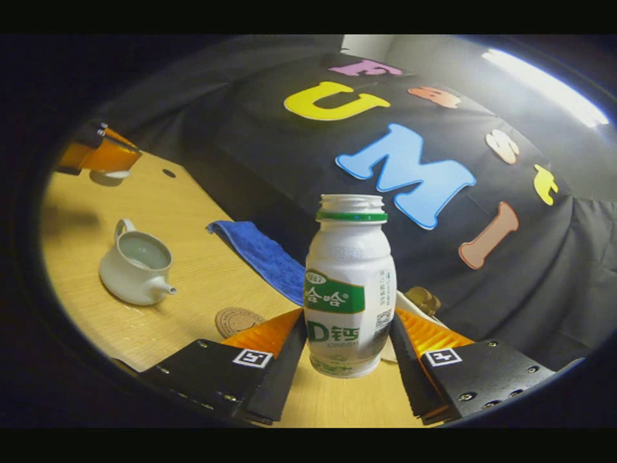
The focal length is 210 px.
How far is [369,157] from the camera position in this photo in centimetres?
55.0

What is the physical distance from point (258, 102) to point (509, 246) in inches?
39.89

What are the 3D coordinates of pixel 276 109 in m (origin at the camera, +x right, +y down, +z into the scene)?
(-0.130, -0.488, 0.629)

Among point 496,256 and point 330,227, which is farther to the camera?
point 496,256

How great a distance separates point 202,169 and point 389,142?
0.632 metres

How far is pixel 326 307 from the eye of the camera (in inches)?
4.27

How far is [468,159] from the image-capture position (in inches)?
19.01

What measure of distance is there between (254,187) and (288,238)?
0.214 meters

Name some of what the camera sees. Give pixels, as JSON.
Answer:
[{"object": "teapot lid", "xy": [117, 173]}, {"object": "water bottle", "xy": [351, 283]}]

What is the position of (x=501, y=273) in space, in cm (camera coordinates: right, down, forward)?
(58.5, 13.1, 43.4)

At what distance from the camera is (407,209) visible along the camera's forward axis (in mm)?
517

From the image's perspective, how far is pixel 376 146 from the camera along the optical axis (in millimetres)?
547

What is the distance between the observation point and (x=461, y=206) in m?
0.480

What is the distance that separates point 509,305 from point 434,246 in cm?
39.6

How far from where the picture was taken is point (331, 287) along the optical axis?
10.6 cm

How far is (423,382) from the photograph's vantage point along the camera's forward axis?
5.4 cm

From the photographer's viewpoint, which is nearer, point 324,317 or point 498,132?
point 324,317

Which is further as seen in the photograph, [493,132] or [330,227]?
[493,132]
